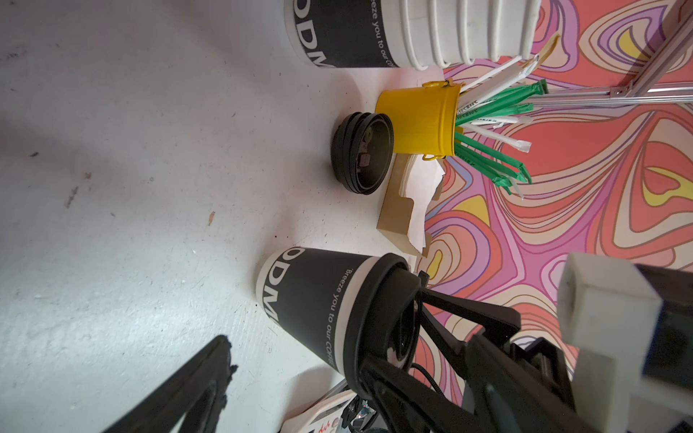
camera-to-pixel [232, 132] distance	178 mm
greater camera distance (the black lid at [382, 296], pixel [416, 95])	Pixel [416, 95]
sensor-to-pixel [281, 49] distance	204 mm
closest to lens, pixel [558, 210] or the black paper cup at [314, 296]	The black paper cup at [314, 296]
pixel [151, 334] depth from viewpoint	152 mm
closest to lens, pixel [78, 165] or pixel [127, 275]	Pixel [78, 165]
